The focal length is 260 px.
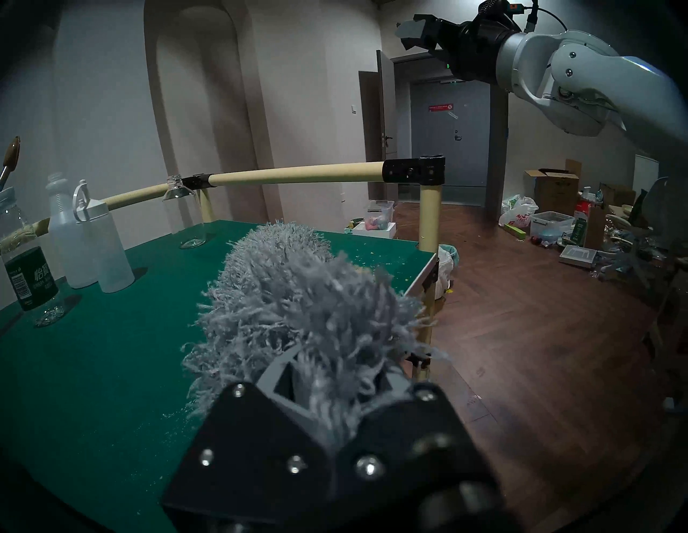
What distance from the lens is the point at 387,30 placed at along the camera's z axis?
3.319 m

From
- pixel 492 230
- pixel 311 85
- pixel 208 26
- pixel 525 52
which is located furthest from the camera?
pixel 492 230

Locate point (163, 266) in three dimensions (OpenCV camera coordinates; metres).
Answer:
(-0.288, 0.002, 0.408)

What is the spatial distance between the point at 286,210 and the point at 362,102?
6.982 feet

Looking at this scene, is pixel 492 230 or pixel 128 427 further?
pixel 492 230

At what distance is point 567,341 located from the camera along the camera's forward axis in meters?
1.121

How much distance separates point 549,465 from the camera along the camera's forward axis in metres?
0.647

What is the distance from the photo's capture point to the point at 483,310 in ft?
4.712

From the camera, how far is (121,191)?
1115 millimetres

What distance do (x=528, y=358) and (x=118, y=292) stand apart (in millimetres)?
1445

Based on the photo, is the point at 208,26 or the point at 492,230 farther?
the point at 492,230

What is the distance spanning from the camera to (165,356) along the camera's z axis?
20.8 cm

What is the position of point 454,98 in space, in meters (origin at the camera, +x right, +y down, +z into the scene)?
(2.133, -3.056, 4.400)

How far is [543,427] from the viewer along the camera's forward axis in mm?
775

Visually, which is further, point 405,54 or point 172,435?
point 405,54

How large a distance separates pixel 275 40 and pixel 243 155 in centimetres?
90.2

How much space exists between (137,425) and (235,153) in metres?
2.003

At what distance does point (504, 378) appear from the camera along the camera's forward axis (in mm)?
1003

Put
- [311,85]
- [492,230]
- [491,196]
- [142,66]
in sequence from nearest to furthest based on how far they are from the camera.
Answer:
[142,66] → [311,85] → [492,230] → [491,196]

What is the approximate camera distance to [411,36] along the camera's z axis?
0.292 metres

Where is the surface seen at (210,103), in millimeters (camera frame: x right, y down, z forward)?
(-852, -1074, 1591)

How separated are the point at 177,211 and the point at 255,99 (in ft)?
5.616

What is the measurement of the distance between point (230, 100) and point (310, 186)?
35.73 inches
